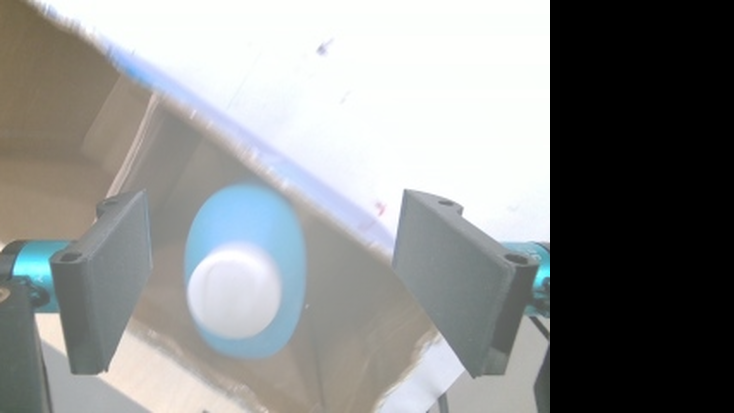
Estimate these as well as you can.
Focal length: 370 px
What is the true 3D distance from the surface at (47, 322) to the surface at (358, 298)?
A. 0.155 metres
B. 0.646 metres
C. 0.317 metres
C.
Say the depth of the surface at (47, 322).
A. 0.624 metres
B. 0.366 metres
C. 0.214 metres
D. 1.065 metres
B.
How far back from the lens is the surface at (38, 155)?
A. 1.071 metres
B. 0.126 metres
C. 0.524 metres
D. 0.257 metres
D.
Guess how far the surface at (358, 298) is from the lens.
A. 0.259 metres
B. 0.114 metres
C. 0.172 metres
A.
